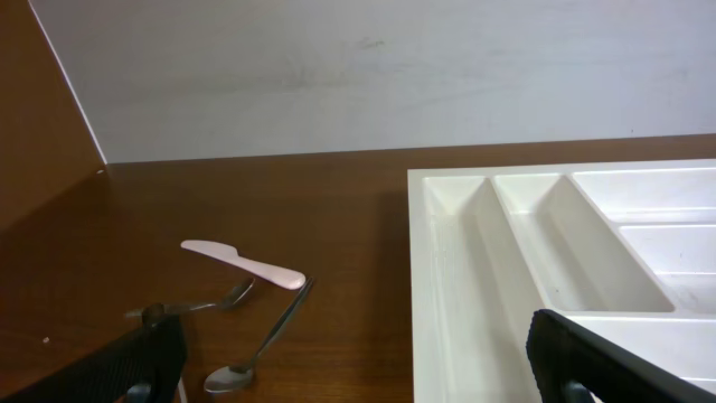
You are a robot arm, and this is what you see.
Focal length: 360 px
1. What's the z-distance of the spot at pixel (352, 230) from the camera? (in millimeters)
Around 426 mm.
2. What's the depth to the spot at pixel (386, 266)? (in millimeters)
The depth is 367 mm.
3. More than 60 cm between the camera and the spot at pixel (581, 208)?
No
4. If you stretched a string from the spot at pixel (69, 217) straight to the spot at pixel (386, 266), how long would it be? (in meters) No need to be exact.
Around 0.47 m, point to point.
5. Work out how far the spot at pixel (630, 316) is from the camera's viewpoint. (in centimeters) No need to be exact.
Its depth is about 23 cm.
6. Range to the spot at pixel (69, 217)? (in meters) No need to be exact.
About 0.52 m.
